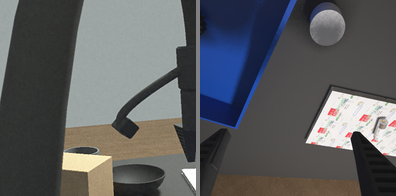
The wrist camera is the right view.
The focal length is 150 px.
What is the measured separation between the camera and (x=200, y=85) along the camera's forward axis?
0.228 meters

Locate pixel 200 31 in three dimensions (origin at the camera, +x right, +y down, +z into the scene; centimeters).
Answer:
(-9.8, -6.7, 16.0)

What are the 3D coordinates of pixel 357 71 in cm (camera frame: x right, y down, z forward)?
(7.9, -3.4, 19.5)

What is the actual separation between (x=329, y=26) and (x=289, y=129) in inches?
8.47

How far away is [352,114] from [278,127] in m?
0.142

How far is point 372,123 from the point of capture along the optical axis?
25.5 cm

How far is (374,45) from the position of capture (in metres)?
0.168

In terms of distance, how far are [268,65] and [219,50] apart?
0.190 ft

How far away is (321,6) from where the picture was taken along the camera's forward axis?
5.43 inches

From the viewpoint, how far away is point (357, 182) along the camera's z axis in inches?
19.81

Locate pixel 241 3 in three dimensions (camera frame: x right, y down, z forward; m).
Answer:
(-0.053, -0.089, 0.147)

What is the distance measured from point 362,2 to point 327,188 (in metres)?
0.523

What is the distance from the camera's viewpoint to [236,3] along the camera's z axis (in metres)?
0.148

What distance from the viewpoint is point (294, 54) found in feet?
0.604

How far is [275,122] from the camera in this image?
0.952 feet

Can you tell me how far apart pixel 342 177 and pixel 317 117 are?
1.106 ft

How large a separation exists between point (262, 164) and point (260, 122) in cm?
21.1

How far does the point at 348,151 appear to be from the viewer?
35.7cm
